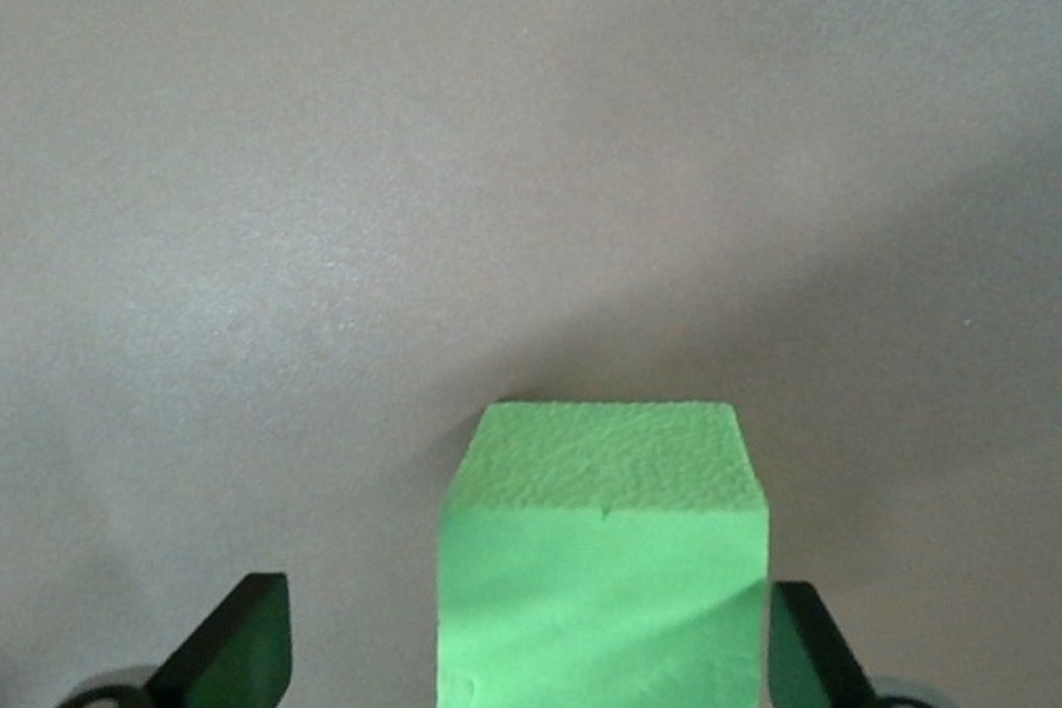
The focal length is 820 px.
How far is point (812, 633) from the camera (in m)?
0.13
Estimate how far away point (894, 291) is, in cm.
19.2
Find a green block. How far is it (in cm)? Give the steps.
Position in the image: (605, 527)
Endpoints: (439, 600), (763, 600)
Apparent span = 763 − 439 = 324 px
Real span ≈ 5.9 cm
Distance = focal length × real span / apparent span = 820 × 5.9 / 324 = 14.9 cm
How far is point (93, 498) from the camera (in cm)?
21.8
